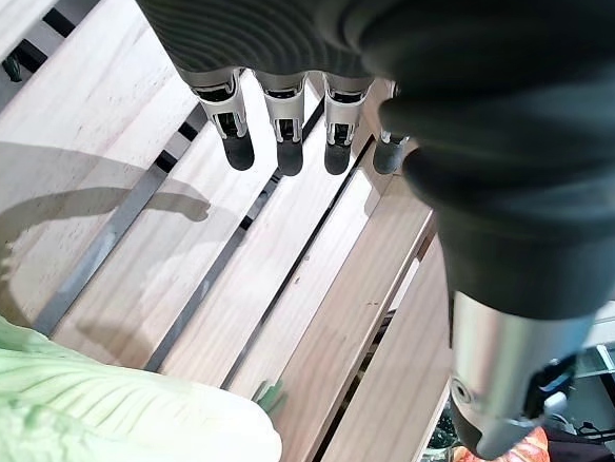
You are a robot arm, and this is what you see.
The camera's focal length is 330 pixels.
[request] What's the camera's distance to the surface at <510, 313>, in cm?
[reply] roughly 6.3cm
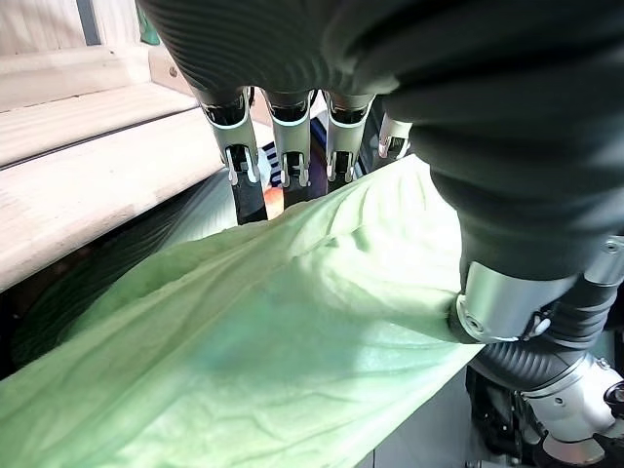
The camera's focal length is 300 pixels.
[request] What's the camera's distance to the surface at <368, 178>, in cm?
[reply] roughly 14.2cm
